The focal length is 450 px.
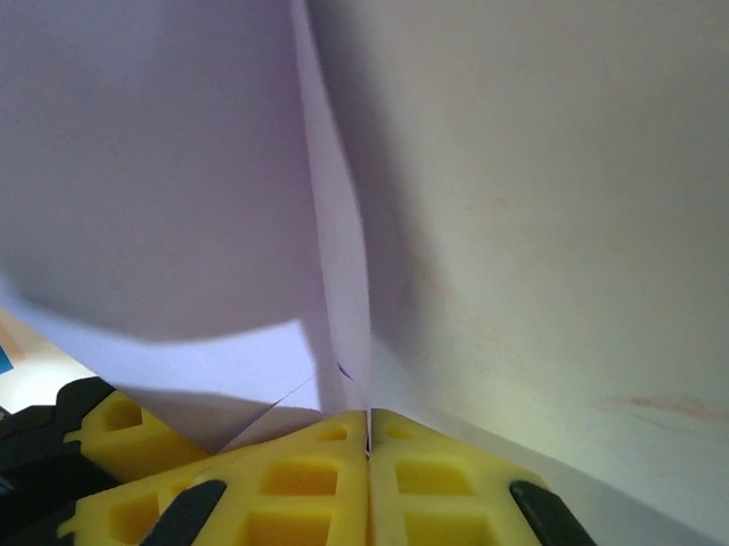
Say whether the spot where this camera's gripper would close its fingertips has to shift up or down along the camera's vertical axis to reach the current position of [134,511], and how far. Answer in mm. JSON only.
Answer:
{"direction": "down", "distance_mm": 18}

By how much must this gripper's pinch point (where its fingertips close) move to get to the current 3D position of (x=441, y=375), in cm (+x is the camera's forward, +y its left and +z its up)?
(-0.8, -1.4, 1.4)

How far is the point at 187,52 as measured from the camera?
0.067 meters

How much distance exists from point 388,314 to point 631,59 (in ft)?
0.198

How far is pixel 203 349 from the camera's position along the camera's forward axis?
86 mm

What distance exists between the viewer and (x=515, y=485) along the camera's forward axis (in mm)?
63

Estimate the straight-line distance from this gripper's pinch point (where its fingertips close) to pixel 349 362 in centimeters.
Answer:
1.5

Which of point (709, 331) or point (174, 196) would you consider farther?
point (174, 196)

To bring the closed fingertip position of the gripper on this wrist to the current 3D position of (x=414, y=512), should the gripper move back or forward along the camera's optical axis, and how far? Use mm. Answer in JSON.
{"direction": "back", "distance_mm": 36}

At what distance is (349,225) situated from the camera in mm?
83

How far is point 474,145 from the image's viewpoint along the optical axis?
0.196ft

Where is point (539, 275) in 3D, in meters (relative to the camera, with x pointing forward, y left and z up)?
(0.060, -0.024, 0.000)

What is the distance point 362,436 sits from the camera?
78mm

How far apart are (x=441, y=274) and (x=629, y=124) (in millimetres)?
37

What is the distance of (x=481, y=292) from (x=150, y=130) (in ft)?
0.187

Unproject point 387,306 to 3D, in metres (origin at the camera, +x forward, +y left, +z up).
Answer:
(0.090, -0.005, -0.007)

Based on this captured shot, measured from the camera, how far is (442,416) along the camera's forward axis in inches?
3.60

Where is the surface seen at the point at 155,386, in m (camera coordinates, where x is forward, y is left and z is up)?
(0.087, 0.040, -0.022)

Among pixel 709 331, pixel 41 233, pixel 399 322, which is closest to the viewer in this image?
pixel 709 331

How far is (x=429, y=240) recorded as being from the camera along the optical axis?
74 mm

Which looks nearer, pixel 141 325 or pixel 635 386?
pixel 635 386

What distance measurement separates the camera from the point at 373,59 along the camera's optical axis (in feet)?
0.221

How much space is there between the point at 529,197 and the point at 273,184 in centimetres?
4.4

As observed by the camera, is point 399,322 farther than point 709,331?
Yes

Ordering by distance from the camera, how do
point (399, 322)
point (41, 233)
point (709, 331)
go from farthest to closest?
point (399, 322) → point (41, 233) → point (709, 331)

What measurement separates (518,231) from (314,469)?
0.049m

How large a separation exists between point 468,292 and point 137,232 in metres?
0.055
